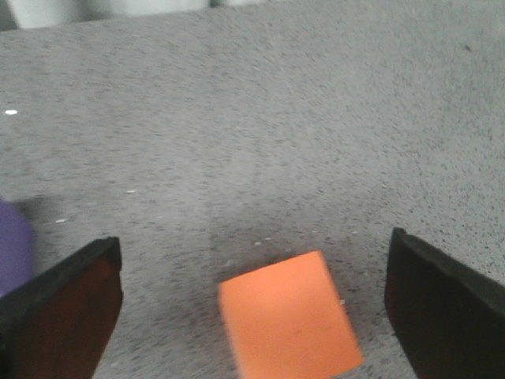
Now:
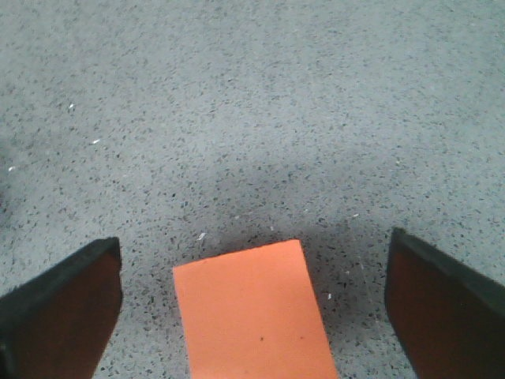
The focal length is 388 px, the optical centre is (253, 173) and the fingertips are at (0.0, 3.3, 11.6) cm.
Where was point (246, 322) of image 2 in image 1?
[284, 319]
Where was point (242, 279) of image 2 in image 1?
[278, 285]
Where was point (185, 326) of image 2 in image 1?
[232, 328]
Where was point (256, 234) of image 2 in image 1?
[275, 255]
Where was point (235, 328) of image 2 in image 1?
[276, 325]
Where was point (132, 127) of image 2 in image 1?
[162, 176]
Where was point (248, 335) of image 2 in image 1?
[287, 329]
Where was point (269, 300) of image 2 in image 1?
[301, 300]
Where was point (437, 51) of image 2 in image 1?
[404, 95]
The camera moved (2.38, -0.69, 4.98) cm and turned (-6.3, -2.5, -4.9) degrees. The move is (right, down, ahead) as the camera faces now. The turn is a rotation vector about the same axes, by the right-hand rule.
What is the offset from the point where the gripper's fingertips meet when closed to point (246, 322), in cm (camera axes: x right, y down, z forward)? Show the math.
Same point in image 1: (284, 319)
Lens distortion: small
With the camera's turn undone = (284, 319) rotated by (6.3, 2.5, 4.9) degrees = (289, 275)
Disparity in y = 275 - 322 = -47 px
Pixels from centre = 275 - 173 = 102 px
Depth = (focal length * move down - pixels from centre * move ahead) / disparity = (388 * (-0.69) - 102 * 4.98) / (-47) = (-267.72 - 507.96) / (-47) = -775.68 / (-47) = 16.5 cm
Right of the camera = (x - centre x) * depth / focal length = (246 - 253) * 16.5 / 388 = -0.3 cm
Down from the camera = (y - centre y) * depth / focal length = (322 - 173) * 16.5 / 388 = 6.3 cm
Offset = (right, down, depth) - fingertips = (-0.3, 6.3, 16.5) - (0.0, 3.3, 11.6) = (-0.3, 3.0, 4.9) cm
Between the fingers? no
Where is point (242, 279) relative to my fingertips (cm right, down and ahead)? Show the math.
Same point in image 1: (278, 285)
Lens distortion: small
With the camera's turn undone = (278, 285) rotated by (6.3, 2.5, 4.9) degrees = (287, 243)
Disparity in x = 287 - 242 = 45 px
Pixels from centre = 287 - 253 = 34 px
Depth = (focal length * move right - pixels from centre * move ahead) / disparity = (388 * 2.38 - 34 * 4.98) / 45 = (923.44 - 169.32) / 45 = 754.12 / 45 = 16.8 cm
Right of the camera = (x - centre x) * depth / focal length = (242 - 253) * 16.8 / 388 = -0.5 cm
Down from the camera = (y - centre y) * depth / focal length = (279 - 173) * 16.8 / 388 = 4.6 cm
Offset = (right, down, depth) - fingertips = (-0.5, 4.6, 16.8) - (0.0, 3.3, 11.6) = (-0.5, 1.3, 5.2) cm
Between the fingers? no
